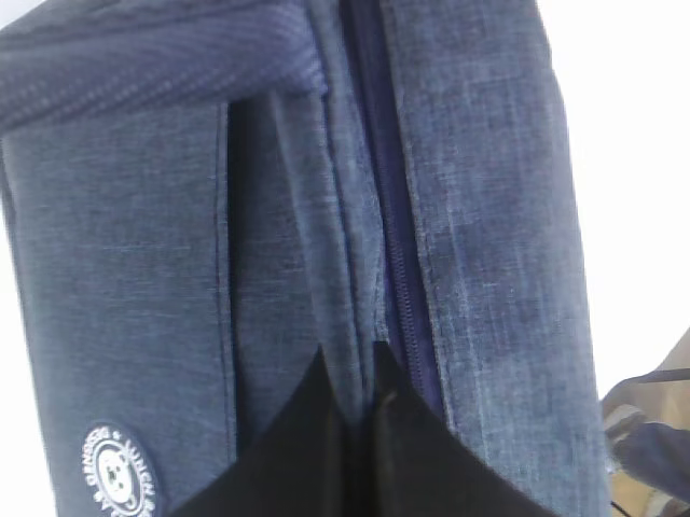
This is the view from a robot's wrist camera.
* **far object the spot at x=38, y=477 vs the spot at x=482, y=476:** spot at x=38, y=477
* **depth of the spot at x=452, y=473 (millimetres):** 70
* **closer to viewer the spot at x=321, y=387 vs the spot at x=15, y=436:** spot at x=321, y=387
* **estimated depth of the spot at x=590, y=17 (millimetres):** 393
* **depth at the spot at x=14, y=359 (millimetres):** 235
